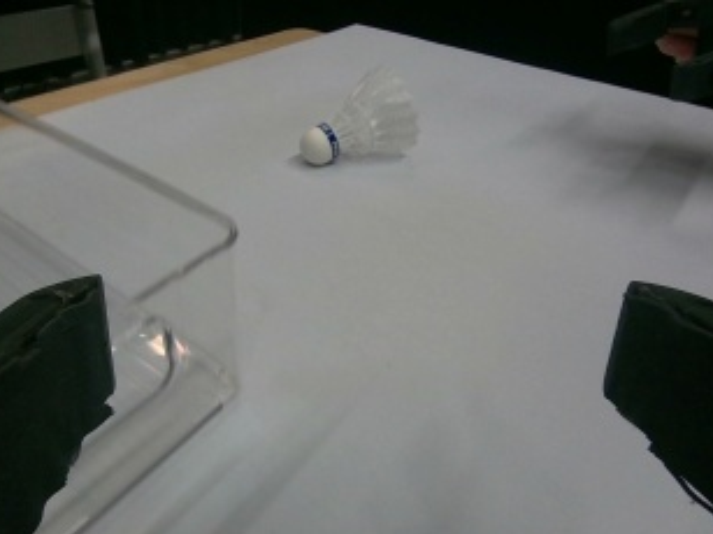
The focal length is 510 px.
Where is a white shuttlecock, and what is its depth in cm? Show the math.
Pixel: (375, 121)
Endpoints: (341, 108), (387, 154)
Apparent size = sqrt((387 - 341)^2 + (154 - 108)^2) = 65 px
Physical size: about 4.7 cm
Depth = focal length * physical size / apparent size = 510 * 4.7 / 65 = 36.9 cm
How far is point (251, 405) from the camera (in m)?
0.204
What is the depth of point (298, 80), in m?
0.492
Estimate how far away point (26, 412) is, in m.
0.067
